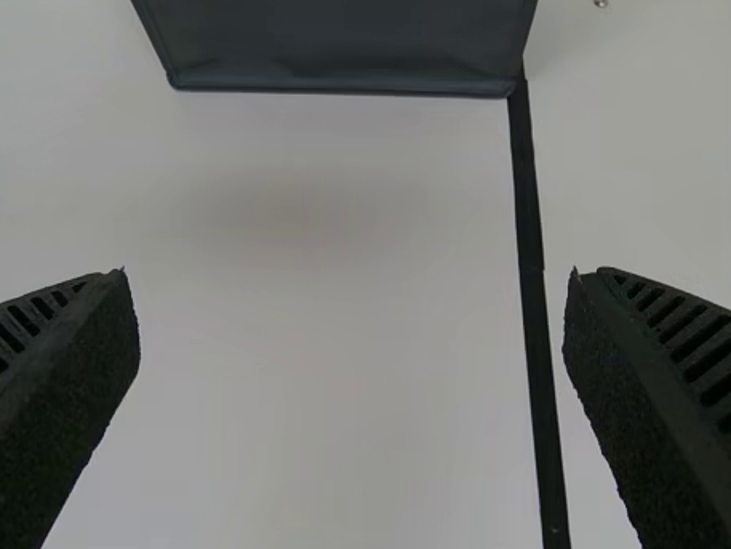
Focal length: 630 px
Question: In terms of depth, which comes first from the camera: the spot at (635, 346) or the spot at (565, 408)?
(a) the spot at (635, 346)
(b) the spot at (565, 408)
Answer: (a)

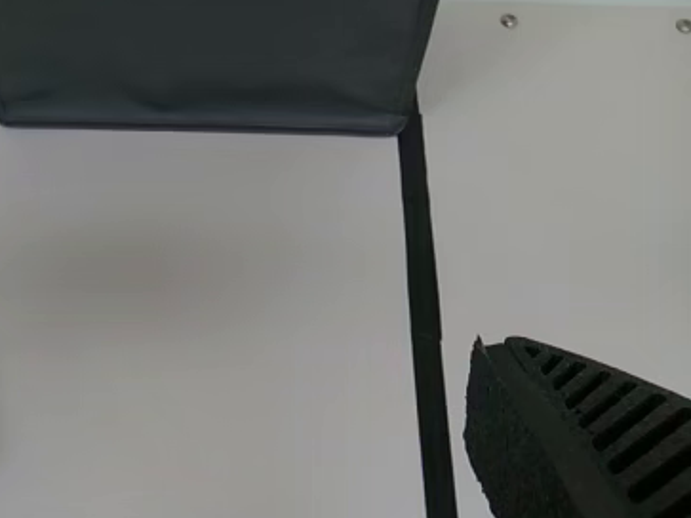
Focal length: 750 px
Question: In terms of depth, which comes first from the camera: the spot at (406, 357) or the spot at (524, 431)?
(a) the spot at (524, 431)
(b) the spot at (406, 357)
Answer: (a)

